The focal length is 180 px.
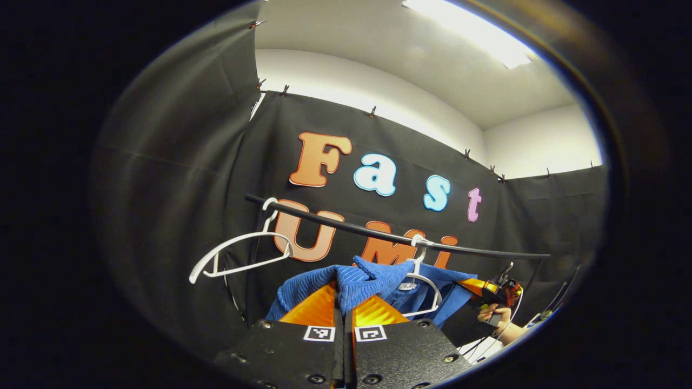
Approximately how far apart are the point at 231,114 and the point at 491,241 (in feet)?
5.818

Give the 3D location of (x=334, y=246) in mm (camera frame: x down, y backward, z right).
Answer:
(253, -766, -51)

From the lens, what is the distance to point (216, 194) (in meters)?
0.628

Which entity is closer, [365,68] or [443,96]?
[365,68]

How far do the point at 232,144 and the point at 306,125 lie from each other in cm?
39.3

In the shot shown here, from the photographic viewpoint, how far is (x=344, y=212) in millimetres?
776

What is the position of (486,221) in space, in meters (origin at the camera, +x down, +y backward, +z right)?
(0.185, -0.894, 0.968)

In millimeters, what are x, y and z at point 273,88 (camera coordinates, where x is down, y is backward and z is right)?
(-757, -792, -445)

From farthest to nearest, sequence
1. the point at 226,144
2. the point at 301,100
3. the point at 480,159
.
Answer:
the point at 480,159 > the point at 301,100 > the point at 226,144

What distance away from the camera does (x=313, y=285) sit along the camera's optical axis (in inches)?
4.99

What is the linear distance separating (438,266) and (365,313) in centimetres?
97.5

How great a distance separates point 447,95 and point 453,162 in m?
0.884

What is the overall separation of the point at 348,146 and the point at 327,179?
21.3cm

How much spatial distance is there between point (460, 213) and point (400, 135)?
62.1 cm

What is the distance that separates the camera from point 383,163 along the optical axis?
82.9 centimetres

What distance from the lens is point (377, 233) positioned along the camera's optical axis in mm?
315

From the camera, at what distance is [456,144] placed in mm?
1015

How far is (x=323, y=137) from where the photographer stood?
79.8 cm

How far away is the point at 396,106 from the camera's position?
0.934m

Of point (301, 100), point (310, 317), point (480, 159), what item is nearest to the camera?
point (310, 317)

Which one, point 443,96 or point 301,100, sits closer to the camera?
point 301,100

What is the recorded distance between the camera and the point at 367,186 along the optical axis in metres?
0.805

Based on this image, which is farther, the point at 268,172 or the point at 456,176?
the point at 456,176
